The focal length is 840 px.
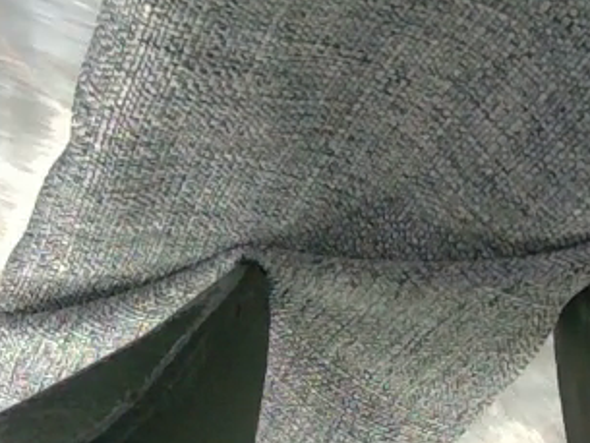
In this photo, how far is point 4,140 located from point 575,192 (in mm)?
101

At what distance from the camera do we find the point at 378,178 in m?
0.132

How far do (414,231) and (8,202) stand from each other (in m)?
0.079

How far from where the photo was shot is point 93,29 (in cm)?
13.9

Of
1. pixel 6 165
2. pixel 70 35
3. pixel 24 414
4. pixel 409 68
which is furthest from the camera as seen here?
pixel 6 165

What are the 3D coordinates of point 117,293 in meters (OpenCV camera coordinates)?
(-0.032, 0.013, 0.164)

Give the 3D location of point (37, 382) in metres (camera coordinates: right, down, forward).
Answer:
(-0.052, 0.033, 0.183)

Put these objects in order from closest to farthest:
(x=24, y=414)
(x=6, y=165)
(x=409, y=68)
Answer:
(x=24, y=414) → (x=409, y=68) → (x=6, y=165)

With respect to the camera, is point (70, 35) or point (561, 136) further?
point (70, 35)

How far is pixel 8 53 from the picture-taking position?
146 millimetres

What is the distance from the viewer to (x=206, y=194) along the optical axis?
142mm

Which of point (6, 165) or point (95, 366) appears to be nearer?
point (95, 366)

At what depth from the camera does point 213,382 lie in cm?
11.2

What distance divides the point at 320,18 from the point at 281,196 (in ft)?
0.107

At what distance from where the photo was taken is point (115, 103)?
0.447 ft

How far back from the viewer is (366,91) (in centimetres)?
12.4

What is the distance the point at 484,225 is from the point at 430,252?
0.011m

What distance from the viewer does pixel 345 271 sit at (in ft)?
0.474

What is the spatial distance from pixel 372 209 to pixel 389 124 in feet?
0.053

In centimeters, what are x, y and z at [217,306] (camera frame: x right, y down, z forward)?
(-1.0, 1.2, 12.3)

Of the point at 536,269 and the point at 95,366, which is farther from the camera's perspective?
the point at 536,269

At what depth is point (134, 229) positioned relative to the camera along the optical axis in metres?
0.151
